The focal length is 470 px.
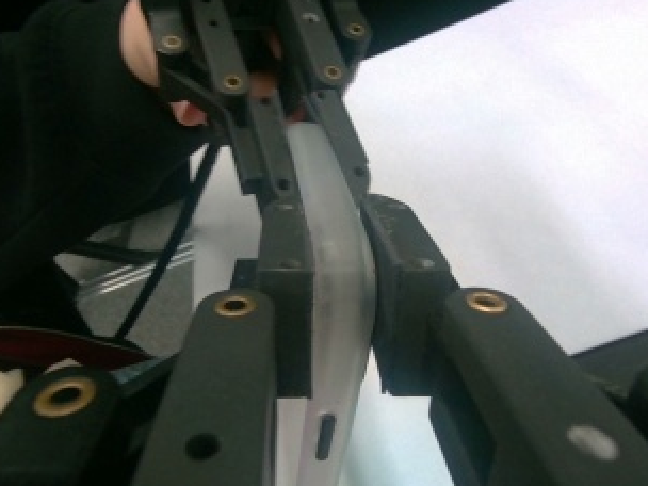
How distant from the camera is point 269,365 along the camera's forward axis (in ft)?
0.201

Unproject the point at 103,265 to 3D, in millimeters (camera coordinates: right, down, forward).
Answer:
(-753, 77, 1540)

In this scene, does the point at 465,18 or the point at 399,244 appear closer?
the point at 399,244

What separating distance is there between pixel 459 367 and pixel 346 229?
0.038 m

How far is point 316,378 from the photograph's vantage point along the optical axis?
9.2 cm

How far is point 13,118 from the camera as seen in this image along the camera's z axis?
25.4 centimetres

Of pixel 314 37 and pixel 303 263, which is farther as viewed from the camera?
pixel 314 37

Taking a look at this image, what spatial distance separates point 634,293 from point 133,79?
27.8cm

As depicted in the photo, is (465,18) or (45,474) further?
(465,18)

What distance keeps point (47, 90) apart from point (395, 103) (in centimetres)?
28.7

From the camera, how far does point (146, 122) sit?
244 millimetres

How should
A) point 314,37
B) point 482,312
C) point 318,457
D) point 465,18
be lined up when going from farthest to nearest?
point 465,18 > point 314,37 > point 318,457 > point 482,312

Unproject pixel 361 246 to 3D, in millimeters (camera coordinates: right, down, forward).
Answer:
(7, 1, 93)

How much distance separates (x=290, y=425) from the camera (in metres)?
0.100

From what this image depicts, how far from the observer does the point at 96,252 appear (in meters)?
1.414

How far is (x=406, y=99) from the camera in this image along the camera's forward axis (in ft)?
1.399

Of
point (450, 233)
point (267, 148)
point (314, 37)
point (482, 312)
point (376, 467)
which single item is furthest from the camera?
point (450, 233)

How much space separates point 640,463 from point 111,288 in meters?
1.577

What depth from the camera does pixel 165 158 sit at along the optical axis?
263 millimetres

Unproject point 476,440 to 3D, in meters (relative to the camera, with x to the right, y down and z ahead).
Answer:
(0.021, 0.027, 0.064)

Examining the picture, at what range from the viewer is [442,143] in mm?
370

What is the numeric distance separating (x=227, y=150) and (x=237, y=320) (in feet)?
1.355

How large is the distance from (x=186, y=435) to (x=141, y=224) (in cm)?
164.8
